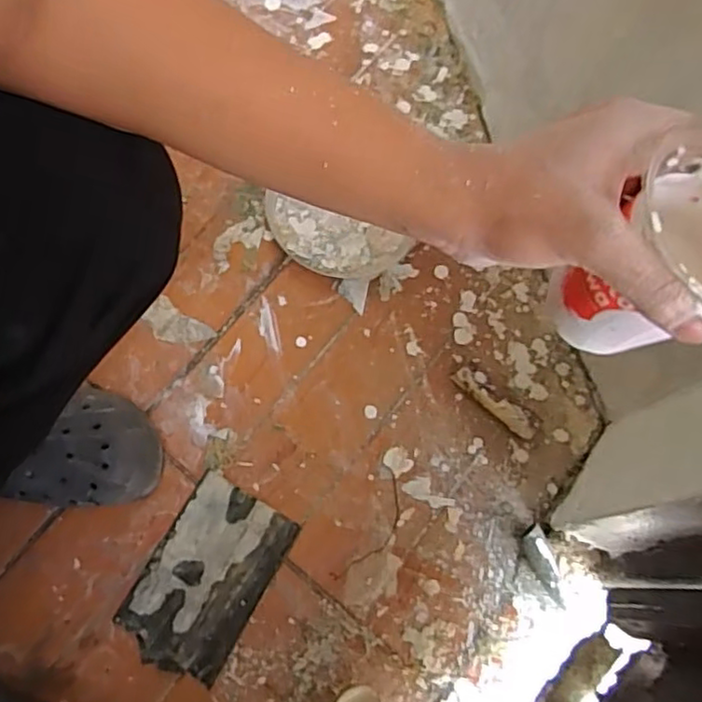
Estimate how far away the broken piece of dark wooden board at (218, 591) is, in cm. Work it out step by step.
Endpoints: (251, 495), (148, 664)
True size ≈ 19.7 cm
Size in the image = √((251 - 148)² + (664 - 495)²) = 198 px
Focal length ≈ 640 px
Distance = focal length · true size / size in the image = 640 · 19.7 / 198 = 63.7 cm
